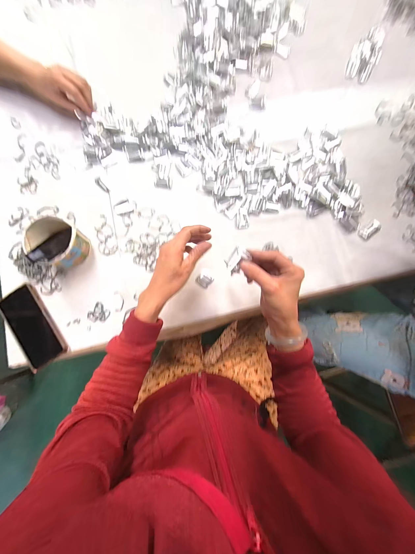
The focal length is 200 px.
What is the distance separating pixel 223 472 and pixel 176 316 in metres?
0.27

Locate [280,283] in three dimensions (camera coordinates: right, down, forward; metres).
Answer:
(0.102, 0.008, 0.281)

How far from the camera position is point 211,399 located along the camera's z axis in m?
0.29

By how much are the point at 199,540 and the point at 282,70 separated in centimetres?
82.4

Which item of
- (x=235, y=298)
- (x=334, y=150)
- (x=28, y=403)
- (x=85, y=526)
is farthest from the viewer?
(x=28, y=403)

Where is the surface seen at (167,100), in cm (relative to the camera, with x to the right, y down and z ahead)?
(-9.6, -42.5, 48.9)

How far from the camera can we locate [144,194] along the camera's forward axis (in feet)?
1.54

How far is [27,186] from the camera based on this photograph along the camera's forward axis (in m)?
0.46

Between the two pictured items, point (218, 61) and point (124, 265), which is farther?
point (218, 61)

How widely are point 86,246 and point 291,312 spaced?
41.9 cm

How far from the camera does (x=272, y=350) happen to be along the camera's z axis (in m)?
0.34

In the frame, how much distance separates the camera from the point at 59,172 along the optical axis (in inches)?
18.57

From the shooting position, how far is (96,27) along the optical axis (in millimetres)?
525

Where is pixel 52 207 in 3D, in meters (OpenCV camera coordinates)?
(-0.351, -0.157, 0.458)

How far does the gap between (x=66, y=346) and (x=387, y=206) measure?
787mm

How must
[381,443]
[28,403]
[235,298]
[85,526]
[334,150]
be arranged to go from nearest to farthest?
[85,526] → [235,298] → [334,150] → [28,403] → [381,443]

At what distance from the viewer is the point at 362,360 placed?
1.751 feet

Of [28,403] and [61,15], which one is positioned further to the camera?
[28,403]

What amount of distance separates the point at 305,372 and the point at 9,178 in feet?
2.37

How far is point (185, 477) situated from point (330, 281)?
1.436 ft

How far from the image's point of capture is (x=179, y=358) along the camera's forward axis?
1.832ft

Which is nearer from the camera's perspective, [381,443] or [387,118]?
[387,118]

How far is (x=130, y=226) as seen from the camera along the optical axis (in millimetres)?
459
